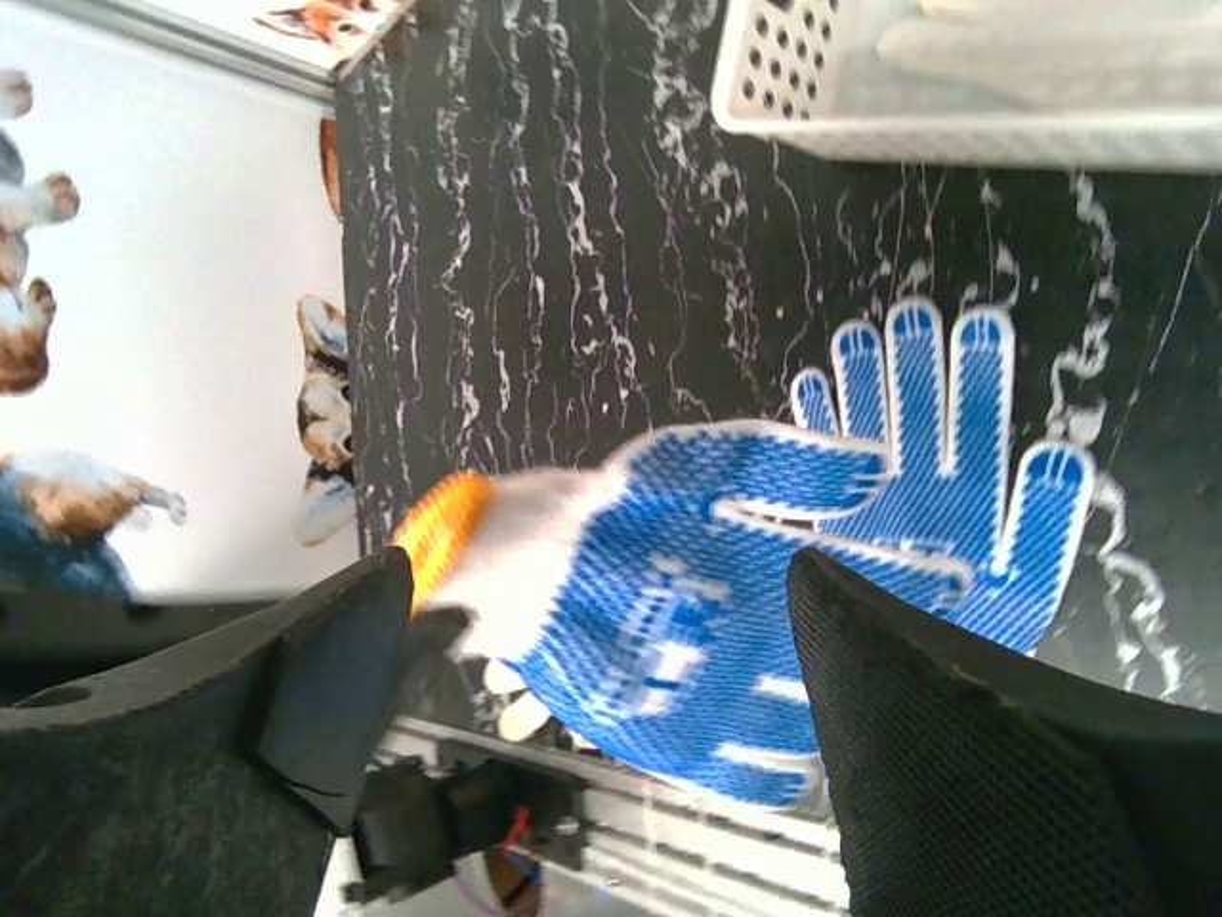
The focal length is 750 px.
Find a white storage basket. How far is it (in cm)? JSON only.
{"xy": [1100, 85], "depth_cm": 30.9}
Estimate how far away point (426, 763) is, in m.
0.723
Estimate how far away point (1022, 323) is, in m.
0.346
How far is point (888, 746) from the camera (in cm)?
9.8
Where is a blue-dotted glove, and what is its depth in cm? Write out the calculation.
Position in the image: (944, 425)
Endpoints: (833, 366), (1079, 537)
Apparent size = sqrt((1079 - 833)^2 + (537 - 366)^2) = 300 px
Real size: about 14.6 cm
Depth = focal length * real size / apparent size = 750 * 14.6 / 300 = 36.5 cm
